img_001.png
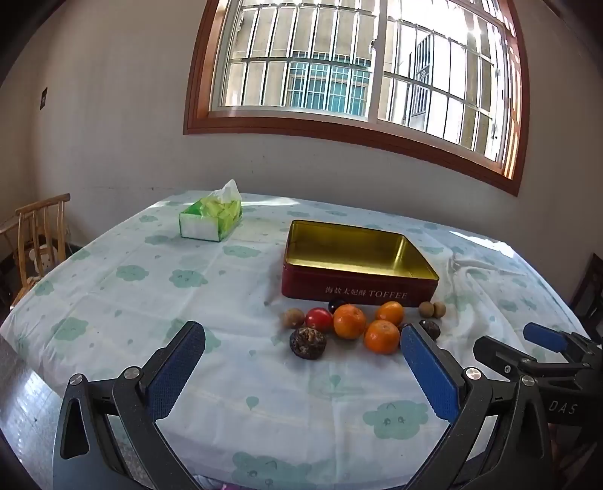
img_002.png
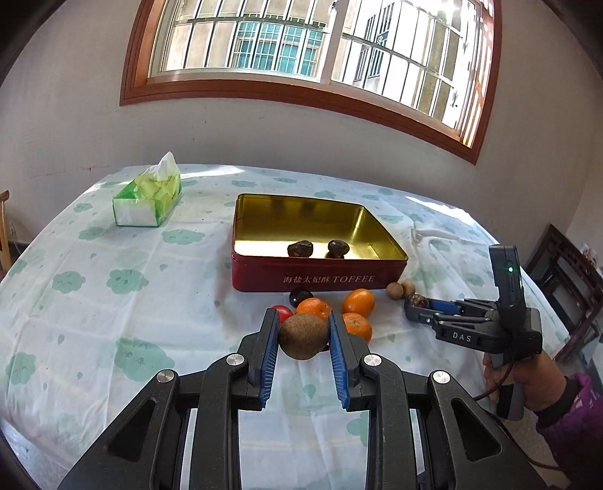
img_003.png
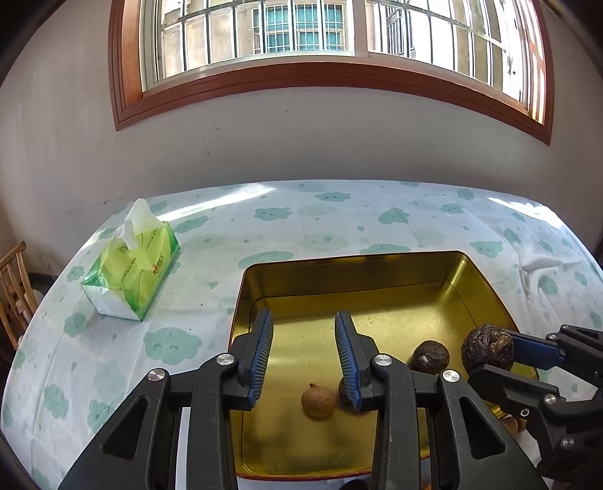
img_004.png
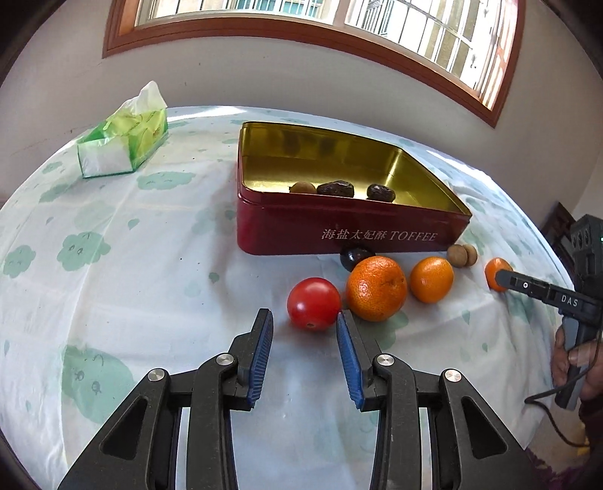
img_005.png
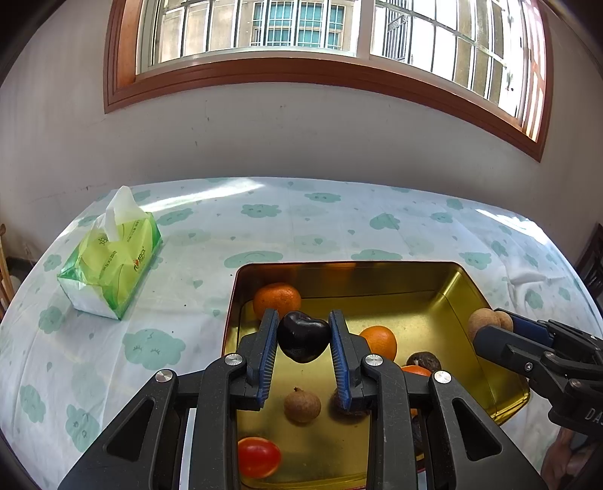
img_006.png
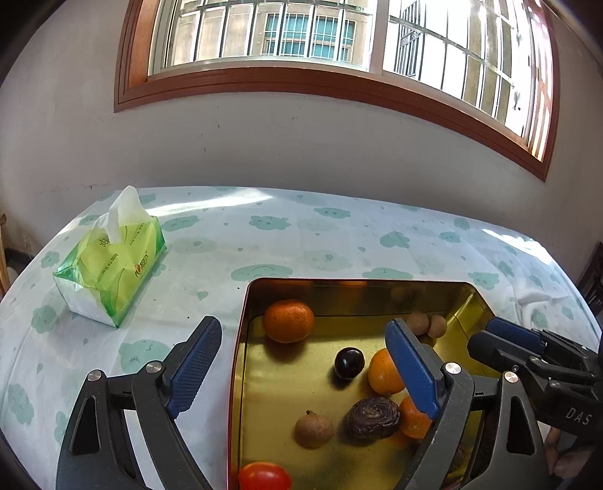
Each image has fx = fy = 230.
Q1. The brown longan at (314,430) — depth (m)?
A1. 0.115 m.

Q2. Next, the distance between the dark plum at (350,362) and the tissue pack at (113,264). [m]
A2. 0.232 m.

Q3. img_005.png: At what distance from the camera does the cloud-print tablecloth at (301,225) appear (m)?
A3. 0.342 m.

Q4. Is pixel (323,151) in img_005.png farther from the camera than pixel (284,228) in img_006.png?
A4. Yes.

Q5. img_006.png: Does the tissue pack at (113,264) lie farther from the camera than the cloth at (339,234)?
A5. No.

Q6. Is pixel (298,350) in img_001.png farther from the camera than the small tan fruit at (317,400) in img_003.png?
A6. Yes.

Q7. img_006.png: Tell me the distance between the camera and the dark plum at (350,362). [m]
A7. 0.159 m.

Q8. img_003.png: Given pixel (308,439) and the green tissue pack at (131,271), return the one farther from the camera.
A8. The green tissue pack at (131,271).

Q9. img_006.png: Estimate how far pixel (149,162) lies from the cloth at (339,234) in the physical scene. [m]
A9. 0.593 m.

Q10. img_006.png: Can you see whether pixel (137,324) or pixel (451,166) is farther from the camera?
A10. Pixel (451,166).

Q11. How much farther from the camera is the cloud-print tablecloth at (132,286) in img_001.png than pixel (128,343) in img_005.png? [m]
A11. 0.109 m.

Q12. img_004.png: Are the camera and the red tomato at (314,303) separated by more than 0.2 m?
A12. No.

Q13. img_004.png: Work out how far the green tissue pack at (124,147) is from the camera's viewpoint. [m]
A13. 0.189 m.

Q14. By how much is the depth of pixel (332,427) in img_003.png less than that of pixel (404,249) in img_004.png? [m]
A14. 0.064 m.

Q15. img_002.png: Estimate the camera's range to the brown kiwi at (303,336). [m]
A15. 0.107 m.

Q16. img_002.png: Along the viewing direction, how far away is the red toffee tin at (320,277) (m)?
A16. 0.276 m.

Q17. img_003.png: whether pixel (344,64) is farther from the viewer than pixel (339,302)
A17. Yes.

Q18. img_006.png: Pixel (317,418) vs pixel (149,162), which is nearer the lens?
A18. Pixel (317,418).

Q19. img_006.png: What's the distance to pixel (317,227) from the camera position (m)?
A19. 0.367 m.

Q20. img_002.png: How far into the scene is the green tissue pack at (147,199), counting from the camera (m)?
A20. 0.305 m.

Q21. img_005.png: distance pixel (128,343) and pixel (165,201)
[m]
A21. 0.302 m.

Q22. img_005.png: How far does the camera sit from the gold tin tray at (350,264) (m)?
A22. 0.209 m.

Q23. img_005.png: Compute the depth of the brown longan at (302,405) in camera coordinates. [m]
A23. 0.133 m.

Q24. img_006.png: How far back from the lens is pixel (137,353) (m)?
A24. 0.154 m.

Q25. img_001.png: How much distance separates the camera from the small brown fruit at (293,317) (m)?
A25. 0.255 m.

